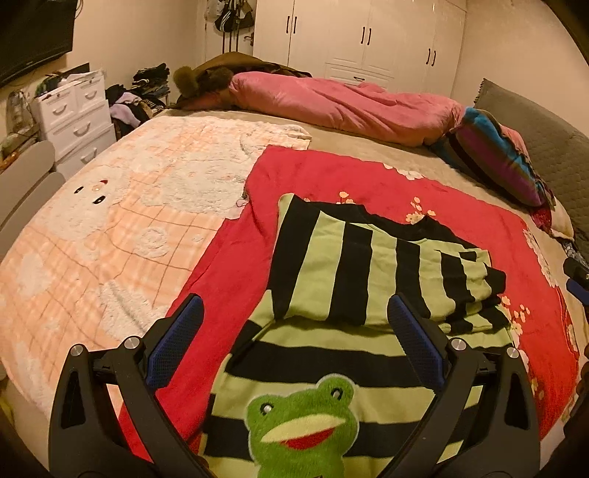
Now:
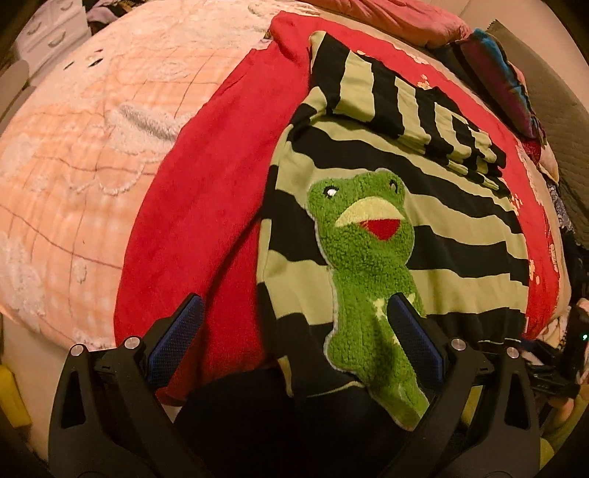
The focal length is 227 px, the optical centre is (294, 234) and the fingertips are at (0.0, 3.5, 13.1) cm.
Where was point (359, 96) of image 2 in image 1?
[316, 291]
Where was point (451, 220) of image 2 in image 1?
[409, 403]
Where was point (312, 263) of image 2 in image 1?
[242, 461]
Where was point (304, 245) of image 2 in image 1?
[236, 449]
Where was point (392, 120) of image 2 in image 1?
[351, 315]
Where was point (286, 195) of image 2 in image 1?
[220, 418]
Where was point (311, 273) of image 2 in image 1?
[241, 466]
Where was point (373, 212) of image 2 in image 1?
[297, 432]
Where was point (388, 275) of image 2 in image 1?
[310, 472]
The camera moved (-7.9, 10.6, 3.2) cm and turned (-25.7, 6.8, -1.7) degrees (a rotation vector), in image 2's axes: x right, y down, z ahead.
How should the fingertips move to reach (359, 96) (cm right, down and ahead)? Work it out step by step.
In image 1: (316, 291)
Lens distortion: too large to triangulate
Depth by eye: about 21.1 cm
Right of the camera: about 7.3 cm
Down from the camera: about -15.3 cm
From the fingertips = (right, down, depth) - fingertips = (7.3, -15.3, 21.1) - (0.0, 3.5, 13.1) = (7.3, -18.8, 8.0) cm
Between the fingers? no
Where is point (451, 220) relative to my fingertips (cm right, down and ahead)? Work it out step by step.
In image 1: (409, 403)
Lens distortion: large, but it mostly cancels out here
Corrected for the turn = (409, 403) rotated by (25.7, -6.8, 1.7) degrees = (357, 276)
Shift in x = 357 - 451 = -94 px
Pixels from centre = 357 - 294 = 63 px
Depth = (focal length * move right - pixels from centre * move ahead) / shift = (227 * (-7.9) - 63 * 3.2) / (-94) = (-1793.3 - 201.6) / (-94) = -1994.9 / (-94) = 21.2 cm
Right of the camera: about 17.7 cm
Down from the camera: about -1.6 cm
From the fingertips = (right, down, depth) - fingertips = (17.7, -1.6, 21.2) - (0.0, 3.5, 13.1) = (17.7, -5.1, 8.1) cm
Between the fingers? no
